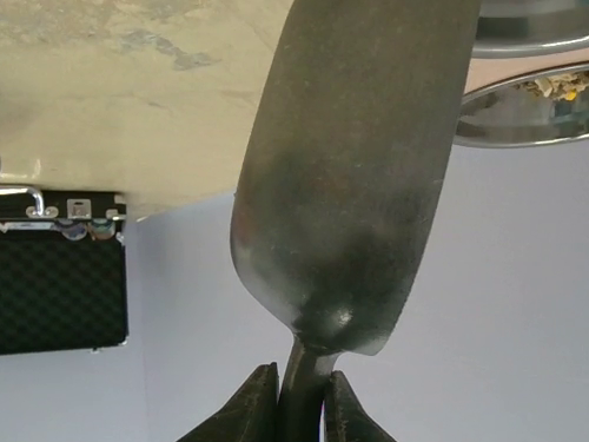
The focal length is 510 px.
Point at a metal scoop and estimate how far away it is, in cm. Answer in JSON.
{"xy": [339, 186], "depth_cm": 11.1}
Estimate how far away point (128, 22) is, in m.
0.260
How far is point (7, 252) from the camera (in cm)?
83.2
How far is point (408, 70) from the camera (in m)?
0.110
